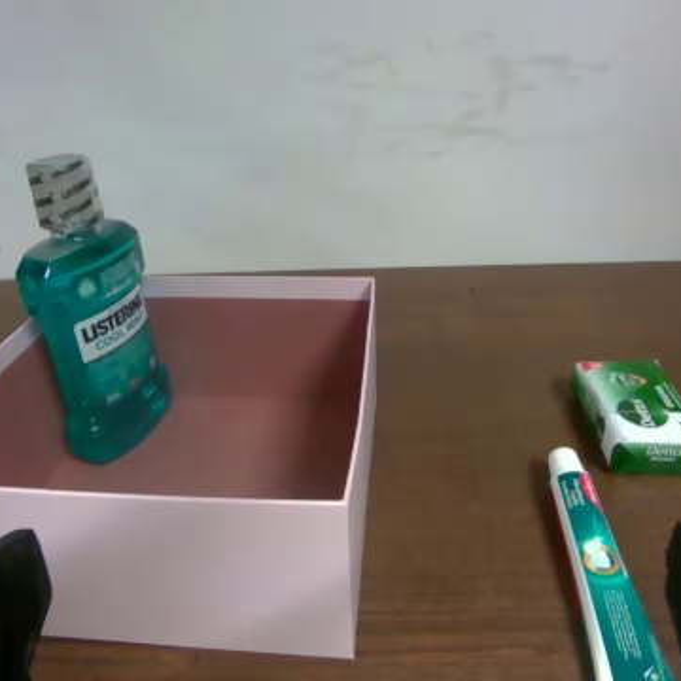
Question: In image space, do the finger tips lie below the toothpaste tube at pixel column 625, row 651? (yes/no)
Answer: no

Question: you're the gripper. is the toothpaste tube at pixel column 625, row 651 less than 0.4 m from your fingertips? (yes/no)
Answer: yes

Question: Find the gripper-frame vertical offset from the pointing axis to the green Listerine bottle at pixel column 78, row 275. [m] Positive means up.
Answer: -0.030

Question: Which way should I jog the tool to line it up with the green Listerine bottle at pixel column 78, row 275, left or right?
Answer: left

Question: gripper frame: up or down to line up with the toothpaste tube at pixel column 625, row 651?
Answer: down

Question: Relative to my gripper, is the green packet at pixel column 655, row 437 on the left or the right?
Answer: right

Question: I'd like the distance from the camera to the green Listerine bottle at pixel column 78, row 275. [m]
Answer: 0.316

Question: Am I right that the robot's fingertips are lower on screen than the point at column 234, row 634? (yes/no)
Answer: no

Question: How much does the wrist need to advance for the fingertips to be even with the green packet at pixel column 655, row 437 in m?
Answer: 0.216

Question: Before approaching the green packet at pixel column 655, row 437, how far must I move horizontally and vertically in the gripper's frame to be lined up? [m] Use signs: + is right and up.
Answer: (0.174, -0.121)

